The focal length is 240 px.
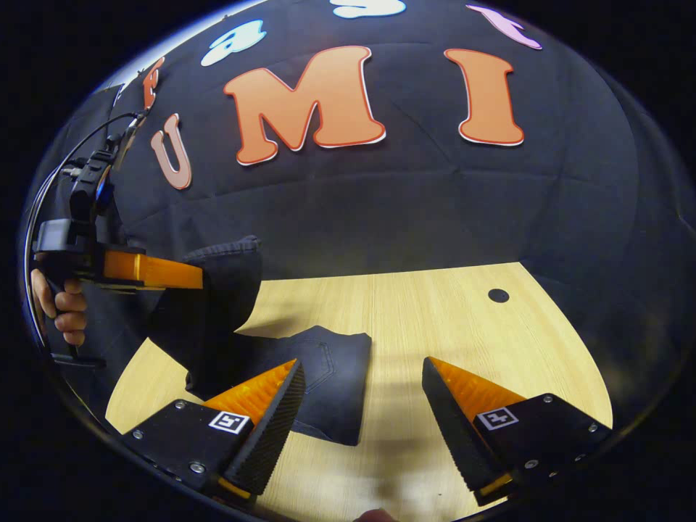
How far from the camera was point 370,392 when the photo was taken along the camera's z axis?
31.8cm

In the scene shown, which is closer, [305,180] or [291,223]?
[305,180]

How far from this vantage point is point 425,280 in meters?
0.571

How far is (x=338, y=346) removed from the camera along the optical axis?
365 mm

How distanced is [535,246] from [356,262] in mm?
529

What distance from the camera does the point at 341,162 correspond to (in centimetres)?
45.4

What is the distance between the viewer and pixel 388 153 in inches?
16.70

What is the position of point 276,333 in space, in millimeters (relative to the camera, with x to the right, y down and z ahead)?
(-161, 184, 482)

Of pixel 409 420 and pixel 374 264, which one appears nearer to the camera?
pixel 409 420

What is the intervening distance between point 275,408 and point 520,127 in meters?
0.614

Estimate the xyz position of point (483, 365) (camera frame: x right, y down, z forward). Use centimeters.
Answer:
(23.1, 20.3, 31.2)

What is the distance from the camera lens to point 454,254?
0.565 metres

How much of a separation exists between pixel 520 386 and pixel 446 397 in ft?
1.040

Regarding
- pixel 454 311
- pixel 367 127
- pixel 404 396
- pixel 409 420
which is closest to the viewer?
pixel 409 420

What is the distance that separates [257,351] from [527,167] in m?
0.738

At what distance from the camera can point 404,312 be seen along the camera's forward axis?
47.8 centimetres

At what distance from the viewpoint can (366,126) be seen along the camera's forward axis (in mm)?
392

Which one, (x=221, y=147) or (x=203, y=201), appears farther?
(x=203, y=201)

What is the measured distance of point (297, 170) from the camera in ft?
1.582

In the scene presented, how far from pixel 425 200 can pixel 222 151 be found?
1.717ft

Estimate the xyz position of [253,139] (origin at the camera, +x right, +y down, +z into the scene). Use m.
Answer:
(-0.224, -0.323, 0.444)

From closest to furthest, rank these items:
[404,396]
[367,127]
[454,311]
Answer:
[404,396] < [367,127] < [454,311]

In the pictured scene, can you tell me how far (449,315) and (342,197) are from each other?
0.374 meters
